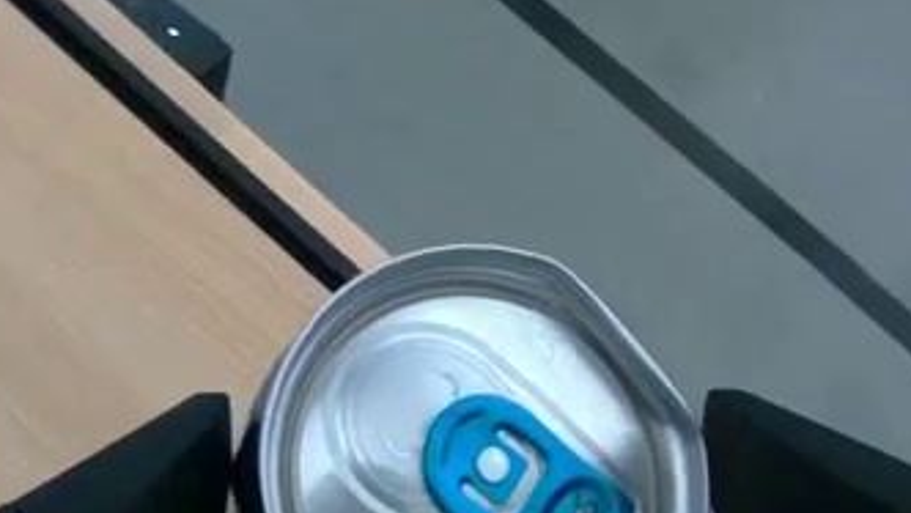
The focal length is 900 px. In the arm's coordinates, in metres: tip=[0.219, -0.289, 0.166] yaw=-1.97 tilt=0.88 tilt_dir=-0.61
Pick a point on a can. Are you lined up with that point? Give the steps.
Can: at (470, 456)
Where the gripper would land if it went straight down: (480, 423)
Gap right in the image ≈ -0.001 m
Gap up in the image ≈ -0.005 m
Image right, in the arm's axes = (cos(yaw), sin(yaw)) = (cos(-1.97), sin(-1.97)) = (-0.389, -0.921)
Image up, in the arm's axes = (-sin(yaw), cos(yaw)) = (0.921, -0.389)
Move = gap right * image right + gap up * image up = -0.001 * (-0.389, -0.921) + (-0.005) * (0.921, -0.389) = (-0.004, 0.003) m
Goal = tip + move = (0.219, -0.289) + (-0.004, 0.003) = (0.215, -0.286) m
Distance to move = sqrt((-0.004)^2 + 0.003^2) = 0.005 m
Lined up (within 0.02 m)? 0.005 < 0.02, so yes
